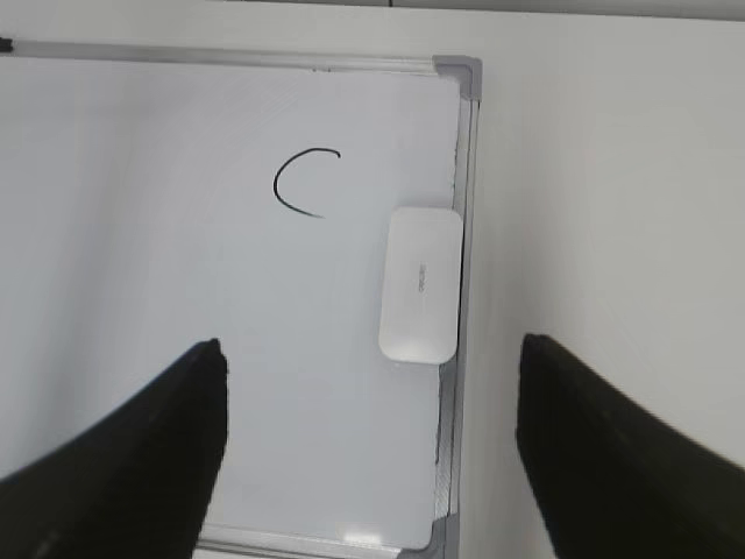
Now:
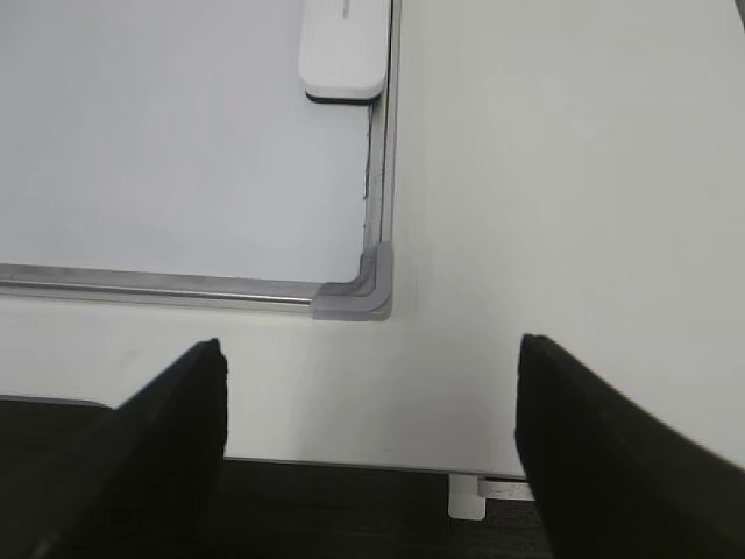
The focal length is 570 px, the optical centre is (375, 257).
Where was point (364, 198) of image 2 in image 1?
[435, 463]
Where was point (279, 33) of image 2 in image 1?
[362, 274]
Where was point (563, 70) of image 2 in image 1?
[622, 316]
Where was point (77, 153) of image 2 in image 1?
hidden
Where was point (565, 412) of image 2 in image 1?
on the gripper
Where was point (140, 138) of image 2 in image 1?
[250, 390]
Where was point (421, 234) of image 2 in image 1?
[483, 496]
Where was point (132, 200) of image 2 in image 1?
[247, 455]
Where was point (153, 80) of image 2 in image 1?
[257, 328]
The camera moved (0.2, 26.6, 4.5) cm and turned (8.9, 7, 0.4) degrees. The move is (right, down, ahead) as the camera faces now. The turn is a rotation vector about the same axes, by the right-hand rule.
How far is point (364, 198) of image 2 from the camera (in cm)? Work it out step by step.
In image 1: (435, 463)
Lens distortion: small
With the camera's turn undone = (435, 463) rotated by (-8.9, -7, -0.4) degrees = (369, 568)
Parallax in y = 568 − 198 = 370 px
Pixels from centre = 568 − 257 = 311 px
Depth = (focal length × move down − pixels from centre × move ahead) ÷ parallax = (570 × 26.6 − 311 × 4.5) ÷ 370 = (15162 − 1399.5) ÷ 370 = 13762.5 ÷ 370 = 37.2 cm
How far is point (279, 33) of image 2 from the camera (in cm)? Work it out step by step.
In image 1: (362, 274)
Lens distortion: small
With the camera's turn undone = (362, 274) rotated by (-8.9, -7, -0.4) degrees = (291, 365)
Parallax in y = 365 − 33 = 332 px
Pixels from centre = 365 − 257 = 108 px
Depth = (focal length × move down − pixels from centre × move ahead) ÷ parallax = (570 × 26.6 − 108 × 4.5) ÷ 332 = (15162 − 486) ÷ 332 = 14676 ÷ 332 = 44.2 cm
